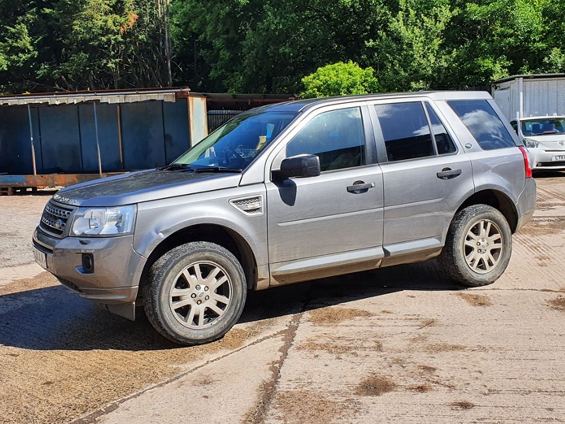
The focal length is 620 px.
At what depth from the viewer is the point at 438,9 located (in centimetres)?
2381

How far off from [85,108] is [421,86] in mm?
13031

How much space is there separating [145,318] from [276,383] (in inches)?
83.2

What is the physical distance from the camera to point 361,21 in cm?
2627

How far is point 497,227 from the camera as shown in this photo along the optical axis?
629cm

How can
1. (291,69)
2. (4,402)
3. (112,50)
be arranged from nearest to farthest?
(4,402), (291,69), (112,50)

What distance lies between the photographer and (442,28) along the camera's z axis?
78.0ft

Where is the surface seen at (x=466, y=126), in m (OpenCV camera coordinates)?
(1.86, -0.87, 6.31)

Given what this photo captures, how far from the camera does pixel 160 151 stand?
18527mm

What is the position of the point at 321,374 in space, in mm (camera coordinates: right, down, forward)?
(265, 1108, 4218)

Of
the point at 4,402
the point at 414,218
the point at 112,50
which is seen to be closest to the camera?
the point at 4,402

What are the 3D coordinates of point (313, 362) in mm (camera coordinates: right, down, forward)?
(222, 1081, 4420)

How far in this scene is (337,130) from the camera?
5616 millimetres

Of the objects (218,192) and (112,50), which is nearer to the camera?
(218,192)

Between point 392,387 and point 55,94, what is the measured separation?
16.0 meters

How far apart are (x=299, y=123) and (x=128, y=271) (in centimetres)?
199

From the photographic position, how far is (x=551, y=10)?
2379cm

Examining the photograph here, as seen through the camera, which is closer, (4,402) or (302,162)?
(4,402)

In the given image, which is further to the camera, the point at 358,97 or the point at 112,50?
the point at 112,50

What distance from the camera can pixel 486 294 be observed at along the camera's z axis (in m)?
6.03

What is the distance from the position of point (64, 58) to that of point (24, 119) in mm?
23418

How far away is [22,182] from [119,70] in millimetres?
25472

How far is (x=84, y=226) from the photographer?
4657 millimetres
